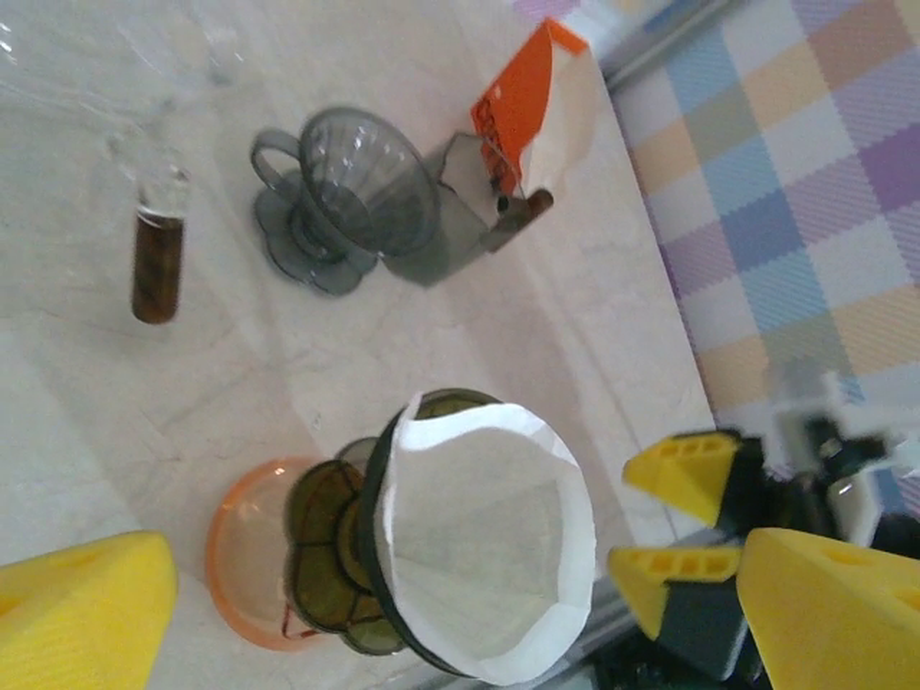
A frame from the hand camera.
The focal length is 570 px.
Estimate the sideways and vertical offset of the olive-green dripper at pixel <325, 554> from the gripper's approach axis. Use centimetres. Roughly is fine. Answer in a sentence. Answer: The in-plane displacement from the gripper axis to the olive-green dripper at pixel <325, 554> amounts to 6 centimetres to the left and 12 centimetres down.
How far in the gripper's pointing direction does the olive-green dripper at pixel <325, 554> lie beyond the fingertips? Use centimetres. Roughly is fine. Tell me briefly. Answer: Something like 11 centimetres.
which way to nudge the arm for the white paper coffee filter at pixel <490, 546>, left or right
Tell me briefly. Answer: Right, judging by the image.
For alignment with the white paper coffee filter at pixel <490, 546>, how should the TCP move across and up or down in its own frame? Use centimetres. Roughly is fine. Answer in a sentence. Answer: You'd move 2 centimetres to the right and 11 centimetres down.
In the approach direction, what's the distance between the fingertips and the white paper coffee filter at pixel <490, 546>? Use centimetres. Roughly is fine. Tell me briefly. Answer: About 11 centimetres along the axis.
